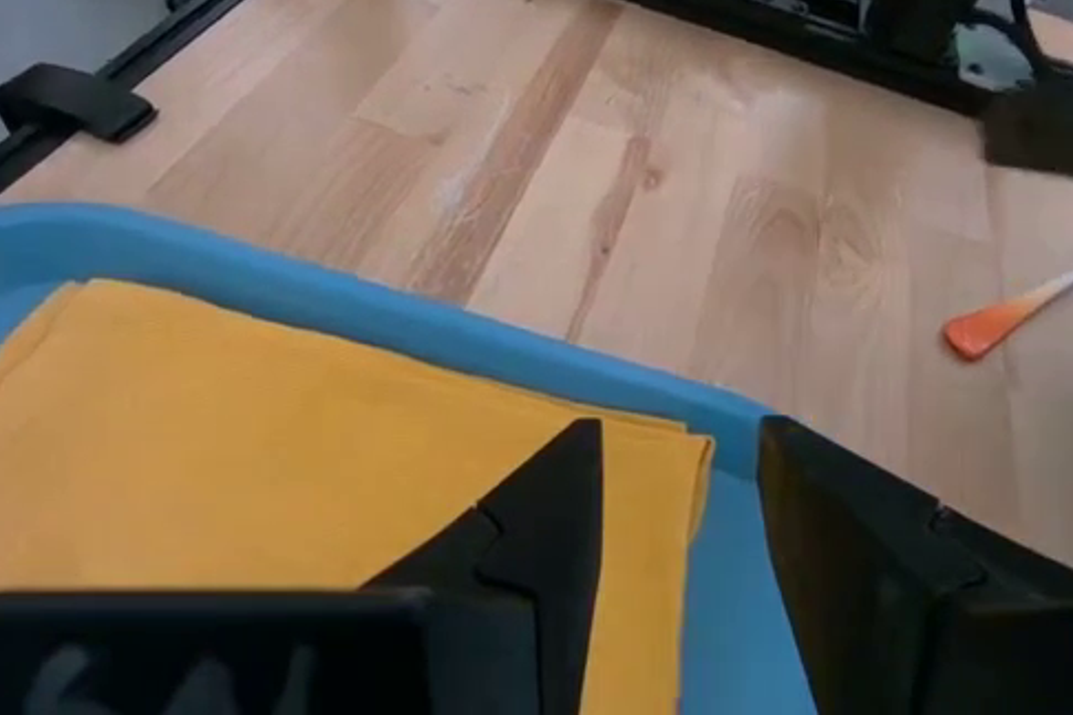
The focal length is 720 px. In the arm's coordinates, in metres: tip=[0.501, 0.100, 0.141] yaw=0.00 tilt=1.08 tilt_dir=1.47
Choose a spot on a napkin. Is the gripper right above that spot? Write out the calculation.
Napkin: pixel (277, 451)
Where the gripper would land: (563, 676)
Offset right in the image ≈ -0.094 m
Offset up in the image ≈ 0.057 m
Image right, in the arm's axes = (cos(yaw), sin(yaw)) = (cos(0.00), sin(0.00)) = (1.000, 0.000)
Image up, in the arm's axes = (-sin(yaw), cos(yaw)) = (0.000, 1.000)
Move = offset right × image right + offset up × image up = -0.094 × (1.000, 0.000) + 0.057 × (0.000, 1.000) = (-0.094, 0.057) m
Goal = tip + move = (0.501, 0.100) + (-0.094, 0.057) = (0.407, 0.157) m
Distance to move = √((-0.094)² + 0.057²) = 0.110 m
Lined up (within 0.02 m)? 0.110 ≥ 0.02, so no
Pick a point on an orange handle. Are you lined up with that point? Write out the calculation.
Orange handle: pixel (1047, 296)
Where the gripper would land: (563, 676)
Offset right in the image ≈ 0.233 m
Offset up in the image ≈ 0.181 m
Image right, in the arm's axes = (cos(yaw), sin(yaw)) = (cos(0.00), sin(0.00)) = (1.000, 0.000)
Image up, in the arm's axes = (-sin(yaw), cos(yaw)) = (0.000, 1.000)
Move = offset right × image right + offset up × image up = 0.233 × (1.000, 0.000) + 0.181 × (0.000, 1.000) = (0.233, 0.181) m
Goal = tip + move = (0.501, 0.100) + (0.233, 0.181) = (0.734, 0.281) m
Distance to move = √(0.233² + 0.181²) = 0.295 m
Lined up (within 0.02 m)? 0.295 ≥ 0.02, so no
